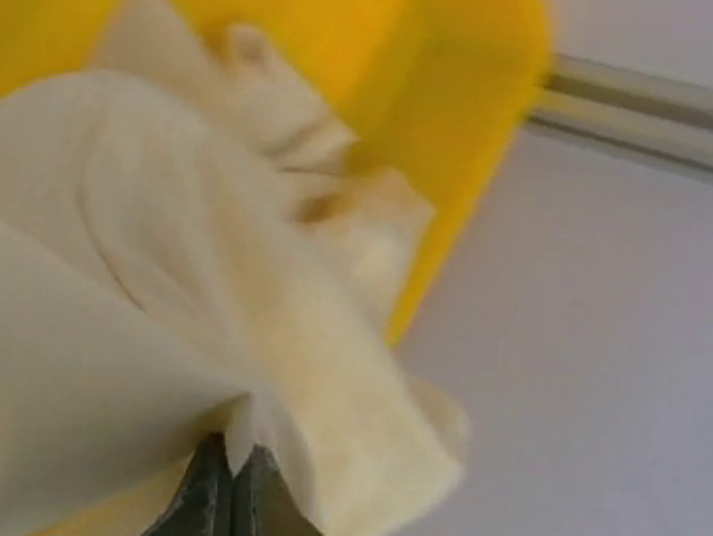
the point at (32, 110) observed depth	17.1 cm
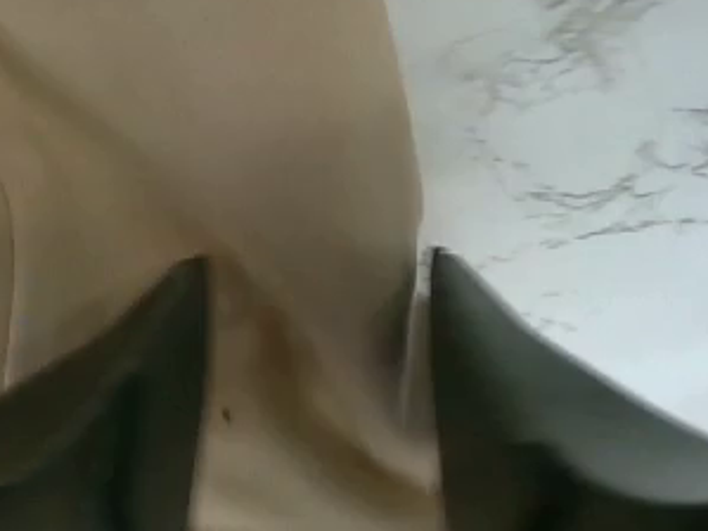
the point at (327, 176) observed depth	15.7 cm
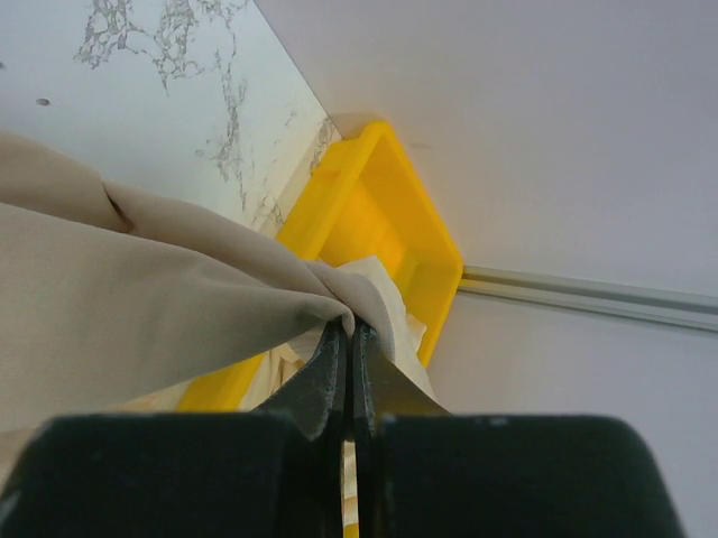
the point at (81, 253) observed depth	15.9 cm
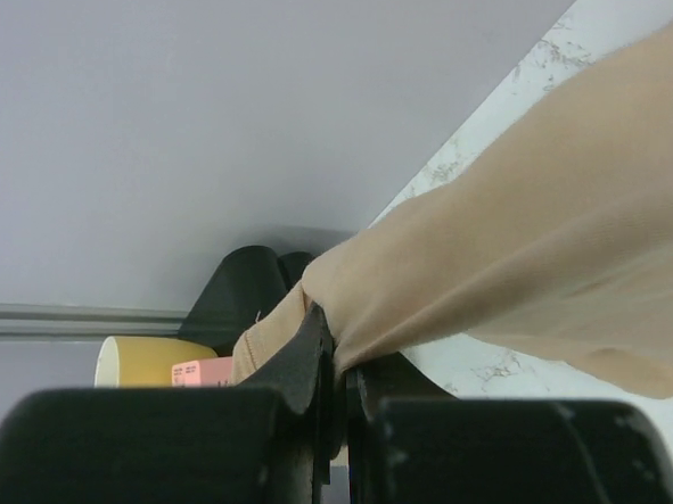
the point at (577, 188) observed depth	14.0 cm
